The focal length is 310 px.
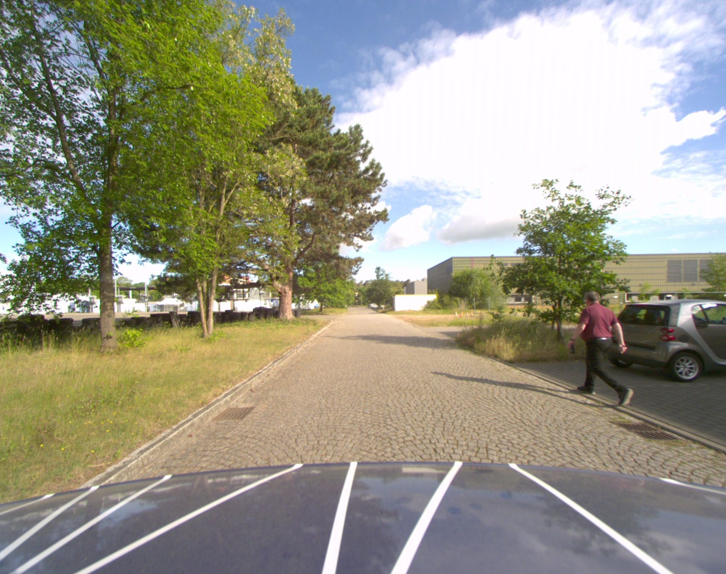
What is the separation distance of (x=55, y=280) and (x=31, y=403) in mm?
5633

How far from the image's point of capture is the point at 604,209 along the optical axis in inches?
378

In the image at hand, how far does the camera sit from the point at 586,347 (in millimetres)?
5062

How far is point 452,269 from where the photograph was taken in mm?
62634

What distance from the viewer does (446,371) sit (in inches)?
301

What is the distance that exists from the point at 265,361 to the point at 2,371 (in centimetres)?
540

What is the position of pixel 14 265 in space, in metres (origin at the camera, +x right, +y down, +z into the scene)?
(-10.22, -0.62, 8.85)

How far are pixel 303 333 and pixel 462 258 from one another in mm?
52195

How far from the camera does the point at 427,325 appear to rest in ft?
72.7

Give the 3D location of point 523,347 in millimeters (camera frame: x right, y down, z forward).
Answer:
(4814, 1833, 9348)

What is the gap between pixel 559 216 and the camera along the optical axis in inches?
397

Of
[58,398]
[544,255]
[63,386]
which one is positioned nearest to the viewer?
[58,398]

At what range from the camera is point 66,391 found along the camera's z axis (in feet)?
16.3

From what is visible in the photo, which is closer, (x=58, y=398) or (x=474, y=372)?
(x=58, y=398)

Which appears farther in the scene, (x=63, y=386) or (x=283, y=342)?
(x=283, y=342)

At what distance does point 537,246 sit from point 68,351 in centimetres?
1413

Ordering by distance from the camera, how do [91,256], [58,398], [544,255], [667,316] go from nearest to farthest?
[58,398] < [667,316] < [91,256] < [544,255]

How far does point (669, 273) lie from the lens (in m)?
62.0

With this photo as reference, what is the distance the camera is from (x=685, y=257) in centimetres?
6221

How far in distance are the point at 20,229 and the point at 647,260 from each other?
83.8 m

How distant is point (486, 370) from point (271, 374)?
5.36 m

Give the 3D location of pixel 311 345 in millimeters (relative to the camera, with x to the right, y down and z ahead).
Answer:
(-2210, 2507, 12881)

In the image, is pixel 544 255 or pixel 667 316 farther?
pixel 544 255
